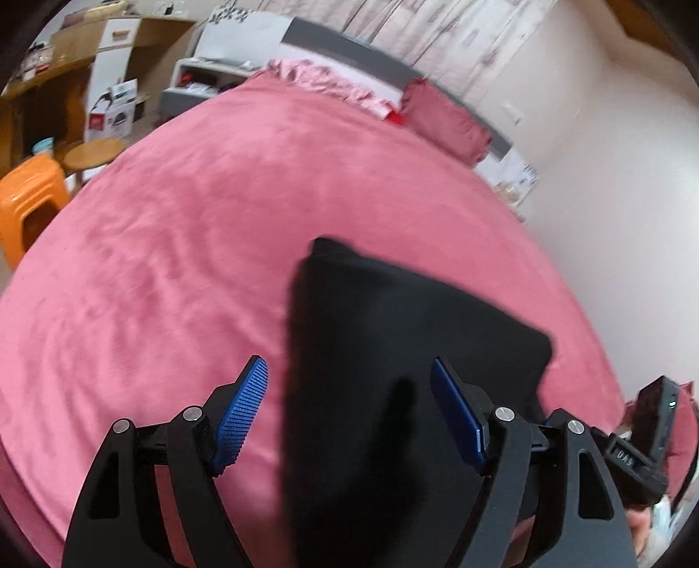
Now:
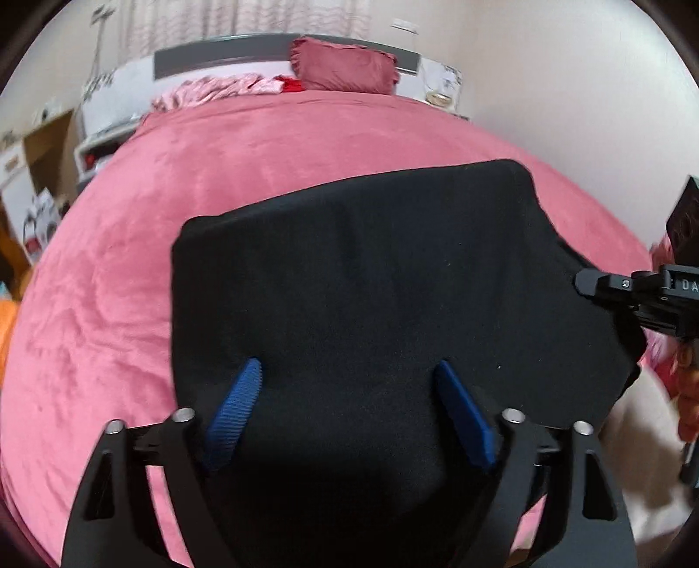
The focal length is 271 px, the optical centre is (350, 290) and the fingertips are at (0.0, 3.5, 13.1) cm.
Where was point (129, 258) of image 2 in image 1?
[252, 221]
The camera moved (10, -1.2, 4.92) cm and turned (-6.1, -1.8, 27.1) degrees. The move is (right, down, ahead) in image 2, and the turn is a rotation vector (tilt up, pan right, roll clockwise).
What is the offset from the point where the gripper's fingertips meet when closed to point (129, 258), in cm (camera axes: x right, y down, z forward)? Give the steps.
In image 1: (252, 221)
Lens distortion: too large to triangulate
Depth by eye ~ 19.9 cm
Right of the camera ~ -21.7 cm
Down from the camera ~ -3.2 cm
Offset = (right, down, depth) - fingertips = (-21.7, -3.2, 19.9) - (0.0, 3.5, 13.1) = (-21.7, -6.7, 6.8) cm
Between the fingers? no
